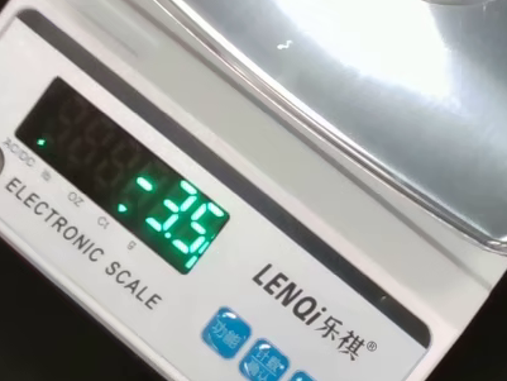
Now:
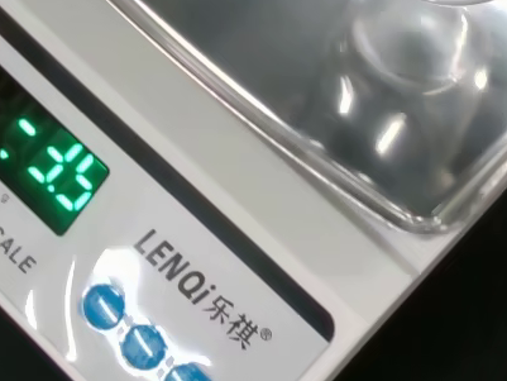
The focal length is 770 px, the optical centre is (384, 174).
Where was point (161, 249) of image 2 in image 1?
[277, 280]
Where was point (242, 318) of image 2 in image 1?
[350, 334]
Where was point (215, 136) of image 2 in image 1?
[319, 182]
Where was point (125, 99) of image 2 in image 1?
[241, 155]
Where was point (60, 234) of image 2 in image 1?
[184, 273]
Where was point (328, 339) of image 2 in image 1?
[425, 347]
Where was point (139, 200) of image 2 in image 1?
[256, 239]
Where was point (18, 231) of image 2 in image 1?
[144, 272]
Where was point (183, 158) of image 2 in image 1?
[294, 202]
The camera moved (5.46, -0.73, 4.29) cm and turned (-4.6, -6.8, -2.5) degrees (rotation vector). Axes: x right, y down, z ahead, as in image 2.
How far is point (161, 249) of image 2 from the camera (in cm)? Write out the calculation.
Same point in image 1: (277, 280)
Lens distortion: small
Corrected for the turn = (277, 280) rotated by (4.6, 6.8, 2.5) degrees = (366, 214)
Shift in x = 366 - 161 = 205 px
Pixels from centre = 366 - 384 = -18 px
Depth = (focal length * move right - pixels from centre * move ahead) / shift = (770 * 5.46 - (-18) * 4.29) / 205 = (4204.2 - (-77.22)) / 205 = 4281.42 / 205 = 20.9 cm
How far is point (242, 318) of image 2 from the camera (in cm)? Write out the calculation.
Same point in image 1: (350, 334)
Lens distortion: small
Corrected for the turn = (350, 334) rotated by (4.6, 6.8, 2.5) degrees = (436, 271)
Shift in x = 436 - 242 = 194 px
Pixels from centre = 436 - 384 = 52 px
Depth = (focal length * move right - pixels from centre * move ahead) / shift = (770 * 5.46 - 52 * 4.29) / 194 = (4204.2 - 223.08) / 194 = 3981.12 / 194 = 20.5 cm
